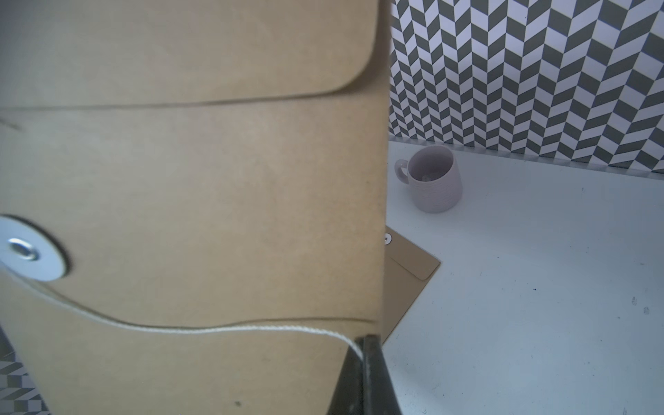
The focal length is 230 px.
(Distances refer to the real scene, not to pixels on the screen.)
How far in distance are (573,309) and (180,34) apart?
460 millimetres

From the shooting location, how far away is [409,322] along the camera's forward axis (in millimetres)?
387

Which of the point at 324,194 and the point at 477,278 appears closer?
the point at 324,194

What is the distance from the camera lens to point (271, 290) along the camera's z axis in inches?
3.49

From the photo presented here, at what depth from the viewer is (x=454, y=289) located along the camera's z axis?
385 millimetres

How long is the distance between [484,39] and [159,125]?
45.9cm

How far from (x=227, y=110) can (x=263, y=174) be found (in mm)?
20

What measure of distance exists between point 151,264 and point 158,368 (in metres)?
0.054

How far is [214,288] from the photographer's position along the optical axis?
0.092 m

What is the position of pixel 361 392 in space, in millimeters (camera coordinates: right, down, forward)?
(4, 49, 69)

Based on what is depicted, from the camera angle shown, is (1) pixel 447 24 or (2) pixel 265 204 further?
(1) pixel 447 24

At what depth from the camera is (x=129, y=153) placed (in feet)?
0.249

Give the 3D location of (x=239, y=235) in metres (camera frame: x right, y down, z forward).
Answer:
(-0.039, 0.006, 0.083)

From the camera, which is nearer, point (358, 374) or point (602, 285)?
point (358, 374)

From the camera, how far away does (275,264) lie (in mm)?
85

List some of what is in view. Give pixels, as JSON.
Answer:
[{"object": "string", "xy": [230, 328]}]

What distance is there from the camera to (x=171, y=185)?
0.080m

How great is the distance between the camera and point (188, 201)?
81mm
